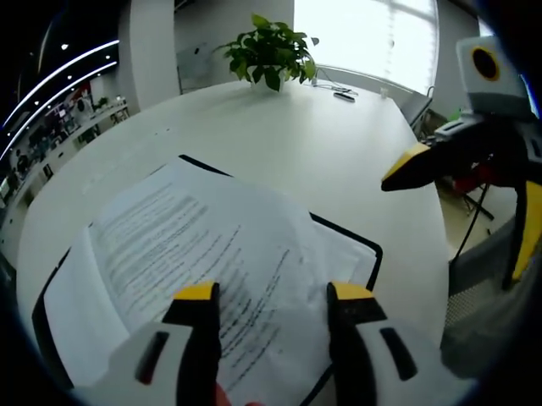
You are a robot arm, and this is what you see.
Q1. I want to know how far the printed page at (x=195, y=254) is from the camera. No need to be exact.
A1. ~14 centimetres

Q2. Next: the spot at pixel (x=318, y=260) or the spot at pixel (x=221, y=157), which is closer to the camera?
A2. the spot at pixel (x=318, y=260)

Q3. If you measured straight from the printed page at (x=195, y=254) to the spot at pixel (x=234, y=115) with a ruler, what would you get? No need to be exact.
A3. ~39 centimetres

